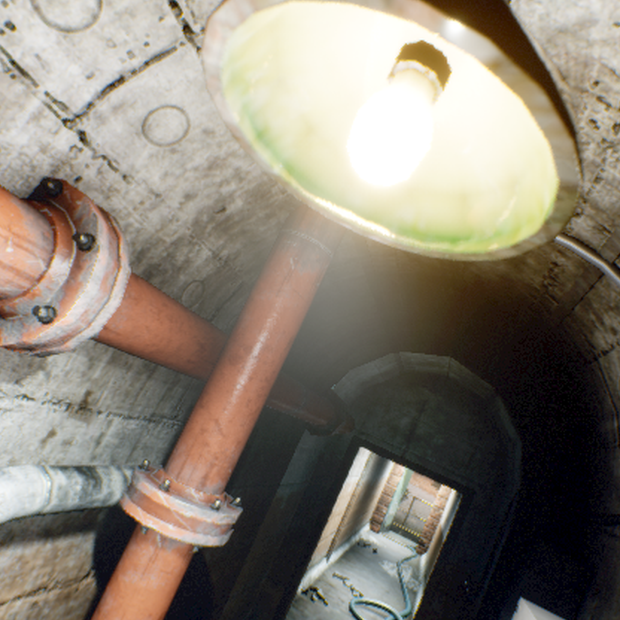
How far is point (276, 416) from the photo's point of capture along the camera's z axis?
312cm

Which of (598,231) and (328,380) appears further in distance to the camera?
(328,380)

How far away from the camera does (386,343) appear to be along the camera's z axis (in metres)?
3.59

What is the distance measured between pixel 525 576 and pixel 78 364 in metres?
2.59

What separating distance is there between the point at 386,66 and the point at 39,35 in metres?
0.68

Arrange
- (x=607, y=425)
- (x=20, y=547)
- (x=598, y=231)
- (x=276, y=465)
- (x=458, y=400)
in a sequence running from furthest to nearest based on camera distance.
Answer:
(x=458, y=400), (x=276, y=465), (x=607, y=425), (x=20, y=547), (x=598, y=231)

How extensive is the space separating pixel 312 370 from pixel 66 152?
2343 millimetres

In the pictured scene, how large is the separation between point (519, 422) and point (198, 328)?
2636 mm

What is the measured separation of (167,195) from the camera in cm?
140

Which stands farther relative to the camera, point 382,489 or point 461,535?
point 382,489

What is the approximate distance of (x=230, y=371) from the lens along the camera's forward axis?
5.21 ft

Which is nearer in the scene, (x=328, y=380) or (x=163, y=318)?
(x=163, y=318)

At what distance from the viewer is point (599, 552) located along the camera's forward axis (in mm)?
1583

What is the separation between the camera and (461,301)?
2.51 meters

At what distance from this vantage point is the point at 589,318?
161cm

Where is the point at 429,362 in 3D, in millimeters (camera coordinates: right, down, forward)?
(1047, 475, 4073)

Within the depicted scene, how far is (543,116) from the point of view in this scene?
44 cm

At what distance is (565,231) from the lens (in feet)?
4.66

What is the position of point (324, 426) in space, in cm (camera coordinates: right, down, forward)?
(12, 93, 366)

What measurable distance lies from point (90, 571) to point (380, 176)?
1.96m

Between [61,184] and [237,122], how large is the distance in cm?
58

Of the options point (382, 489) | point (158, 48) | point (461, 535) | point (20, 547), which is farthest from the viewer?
point (382, 489)

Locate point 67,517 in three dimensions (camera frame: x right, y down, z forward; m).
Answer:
(-0.84, 0.72, 1.62)
